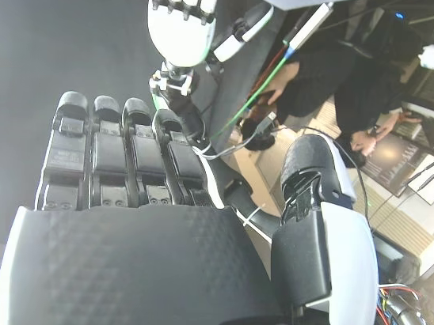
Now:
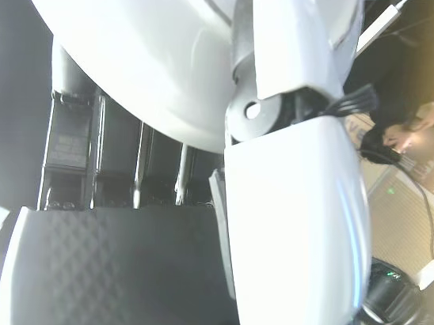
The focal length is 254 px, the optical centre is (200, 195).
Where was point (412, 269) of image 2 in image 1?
hidden
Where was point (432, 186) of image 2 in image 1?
[396, 190]
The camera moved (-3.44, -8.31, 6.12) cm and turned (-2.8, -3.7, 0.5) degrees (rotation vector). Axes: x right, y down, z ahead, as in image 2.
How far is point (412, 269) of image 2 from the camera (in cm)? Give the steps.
In image 1: hidden, so can't triangulate
Estimated depth: about 194.2 cm
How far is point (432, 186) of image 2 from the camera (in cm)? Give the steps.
In image 1: (396, 190)
Lens distortion: too large to triangulate
Estimated depth: about 186.6 cm
